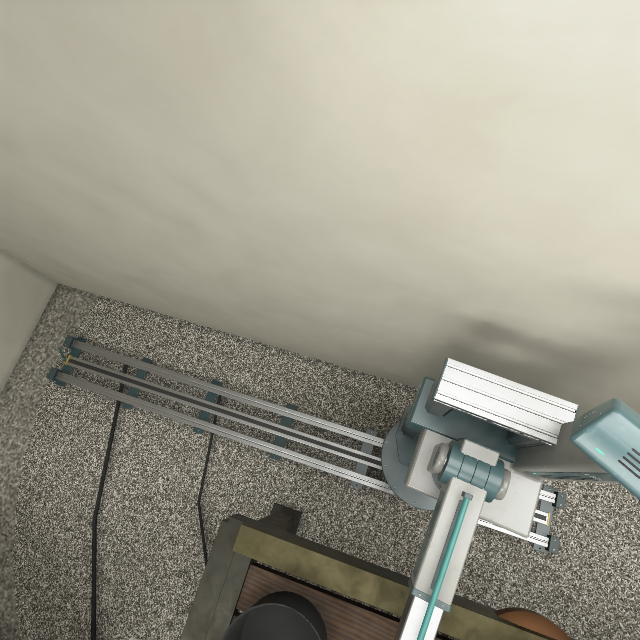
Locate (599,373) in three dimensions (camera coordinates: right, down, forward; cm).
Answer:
(84.3, 16.1, 135.7)

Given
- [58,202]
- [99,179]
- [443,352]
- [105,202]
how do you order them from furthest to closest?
[443,352] → [58,202] → [105,202] → [99,179]

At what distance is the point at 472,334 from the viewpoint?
1383 millimetres

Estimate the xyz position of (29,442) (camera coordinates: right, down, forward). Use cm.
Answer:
(-163.0, 68.7, 252.3)

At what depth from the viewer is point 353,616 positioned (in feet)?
4.498

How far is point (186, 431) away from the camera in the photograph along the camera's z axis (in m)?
2.455

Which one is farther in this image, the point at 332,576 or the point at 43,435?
the point at 43,435

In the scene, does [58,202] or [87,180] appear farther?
[58,202]

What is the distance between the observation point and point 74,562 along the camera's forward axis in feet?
7.549

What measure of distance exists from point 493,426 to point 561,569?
4.276 feet

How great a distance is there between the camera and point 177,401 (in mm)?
2487

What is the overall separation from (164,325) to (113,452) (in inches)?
29.59

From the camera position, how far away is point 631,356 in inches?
46.06

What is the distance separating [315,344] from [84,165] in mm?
1306

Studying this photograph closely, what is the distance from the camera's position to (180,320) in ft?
8.749

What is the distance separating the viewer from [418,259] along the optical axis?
1.036 m

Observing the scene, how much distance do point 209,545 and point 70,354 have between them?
1364mm

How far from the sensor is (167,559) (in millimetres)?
2262

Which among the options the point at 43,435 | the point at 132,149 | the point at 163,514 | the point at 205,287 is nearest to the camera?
the point at 132,149

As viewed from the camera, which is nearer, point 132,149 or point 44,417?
point 132,149

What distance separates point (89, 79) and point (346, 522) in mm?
2101

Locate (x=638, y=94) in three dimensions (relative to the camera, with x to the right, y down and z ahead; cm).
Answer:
(35.8, -25.3, 50.5)

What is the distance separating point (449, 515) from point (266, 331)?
4.469 feet
